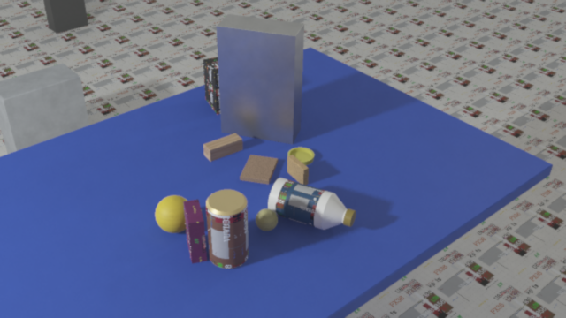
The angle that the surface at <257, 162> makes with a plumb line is 90°.
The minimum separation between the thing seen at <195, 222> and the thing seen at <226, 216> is 5 mm.
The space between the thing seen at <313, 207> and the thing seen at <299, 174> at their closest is 56 mm.
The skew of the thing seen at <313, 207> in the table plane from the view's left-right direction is 25°.
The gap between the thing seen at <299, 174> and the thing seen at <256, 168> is 27 mm.
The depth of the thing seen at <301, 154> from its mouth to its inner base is 8 mm.
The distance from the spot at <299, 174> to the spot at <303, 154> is 101 mm.
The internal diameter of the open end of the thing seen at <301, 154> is 47 mm.
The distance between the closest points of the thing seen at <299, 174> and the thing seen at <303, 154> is 20 mm.
